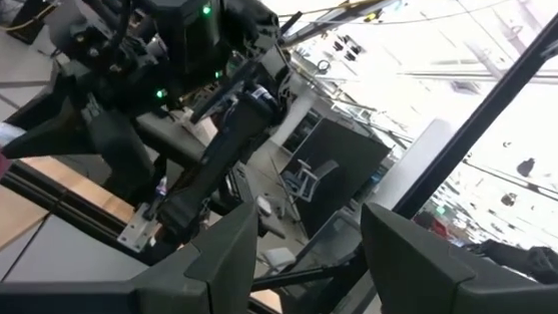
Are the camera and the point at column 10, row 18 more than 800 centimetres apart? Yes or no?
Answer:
no
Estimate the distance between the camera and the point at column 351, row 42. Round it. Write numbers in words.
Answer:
four hundred forty-seven centimetres
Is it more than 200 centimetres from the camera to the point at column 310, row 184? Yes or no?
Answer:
yes
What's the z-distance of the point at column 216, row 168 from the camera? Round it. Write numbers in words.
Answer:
sixty centimetres
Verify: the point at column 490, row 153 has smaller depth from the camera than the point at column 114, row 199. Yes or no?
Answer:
no
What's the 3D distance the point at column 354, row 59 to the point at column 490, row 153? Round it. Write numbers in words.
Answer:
two hundred sixteen centimetres
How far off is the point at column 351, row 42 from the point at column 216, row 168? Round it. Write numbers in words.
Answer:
four hundred thirty-three centimetres
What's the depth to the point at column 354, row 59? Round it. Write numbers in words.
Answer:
four hundred fifty-three centimetres
